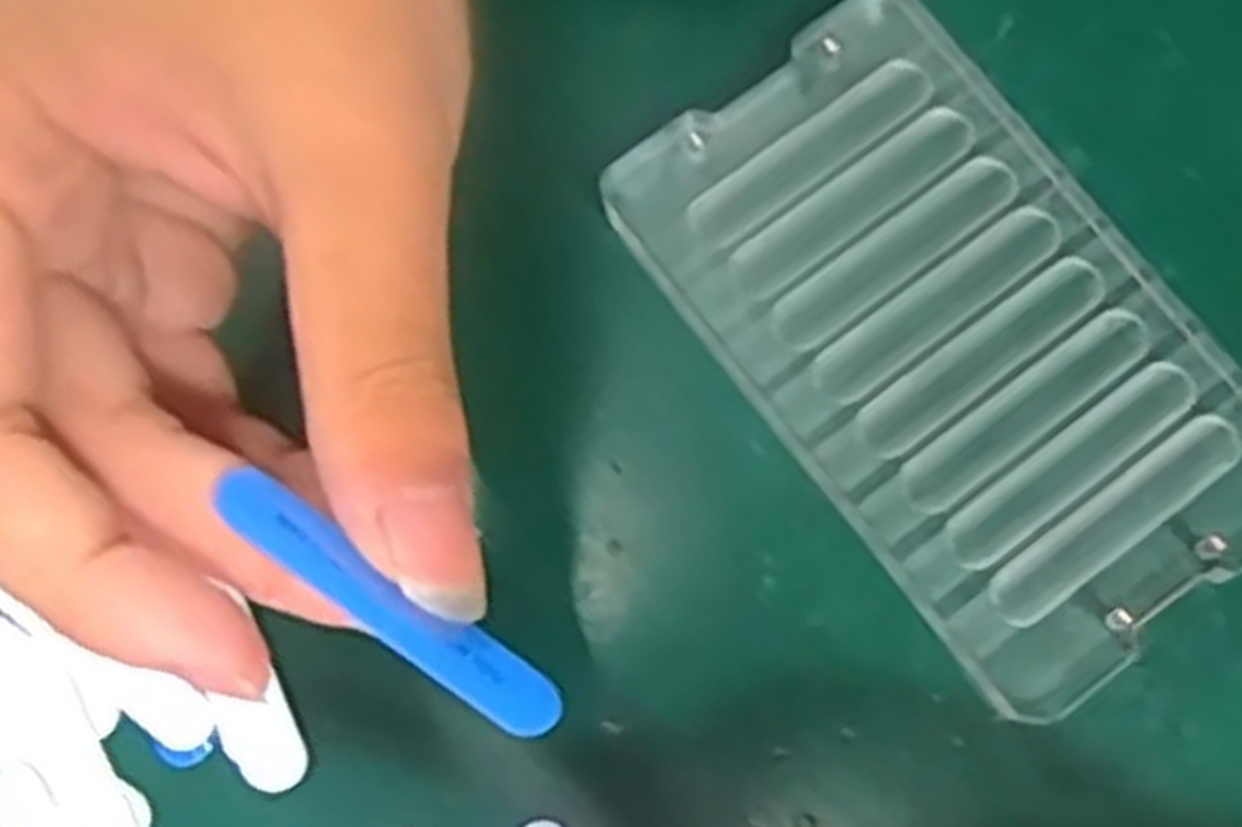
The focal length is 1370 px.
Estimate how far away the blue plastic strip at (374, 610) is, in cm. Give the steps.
Opposite edges: (218, 481), (556, 727)
True span: about 5.3 cm
Span in pixels = sqrt((556 - 218)^2 + (727 - 481)^2) = 418 px
Depth = focal length * true span / span in pixels = 1370 * 5.3 / 418 = 17.4 cm
